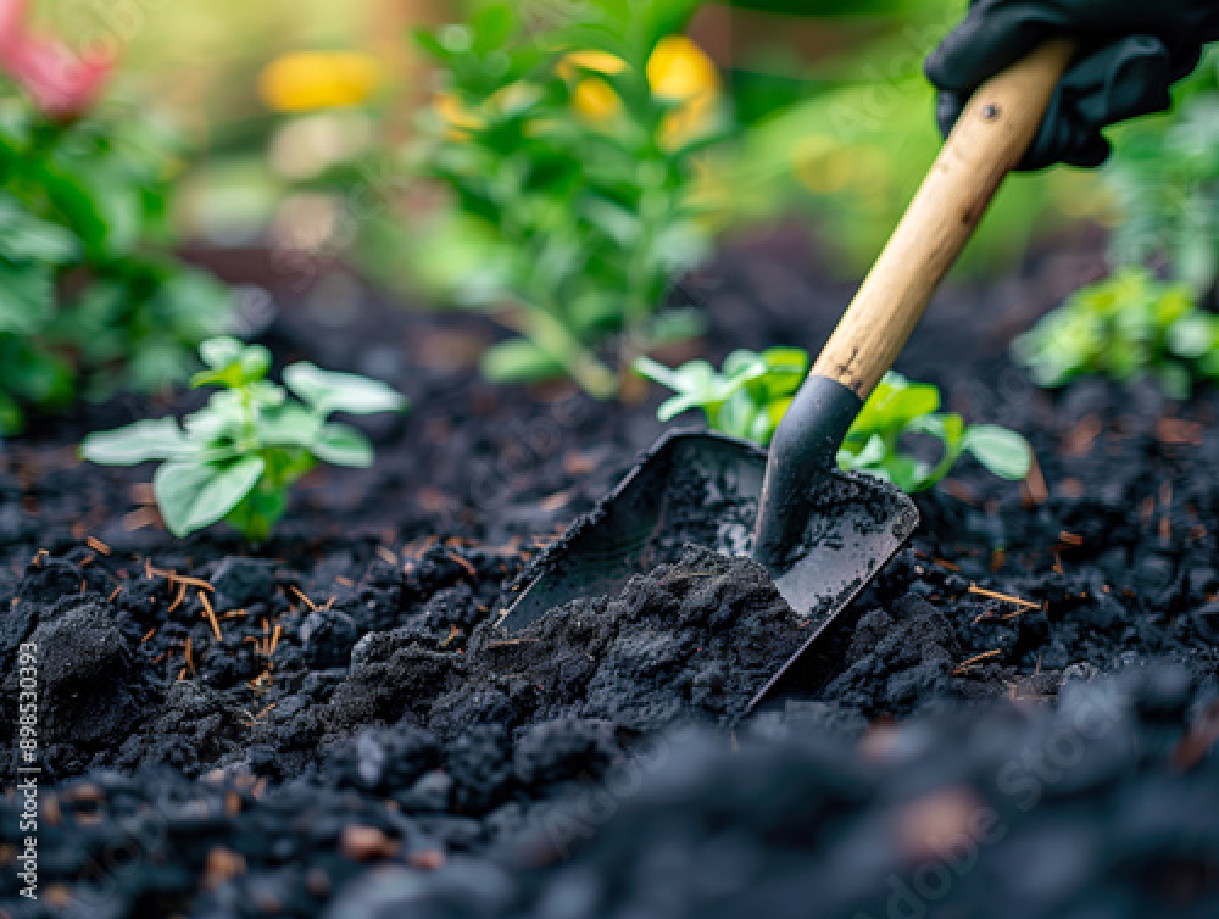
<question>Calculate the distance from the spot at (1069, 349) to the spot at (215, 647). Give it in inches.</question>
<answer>About 15.4 in</answer>
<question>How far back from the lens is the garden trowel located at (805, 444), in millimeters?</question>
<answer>About 386 mm</answer>
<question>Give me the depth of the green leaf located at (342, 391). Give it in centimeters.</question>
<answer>About 46.0 cm</answer>
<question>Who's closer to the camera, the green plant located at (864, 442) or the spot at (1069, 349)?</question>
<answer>The green plant located at (864, 442)</answer>
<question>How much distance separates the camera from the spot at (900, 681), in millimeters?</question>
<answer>About 348 mm</answer>
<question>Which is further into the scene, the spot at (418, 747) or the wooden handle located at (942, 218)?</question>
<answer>The wooden handle located at (942, 218)</answer>
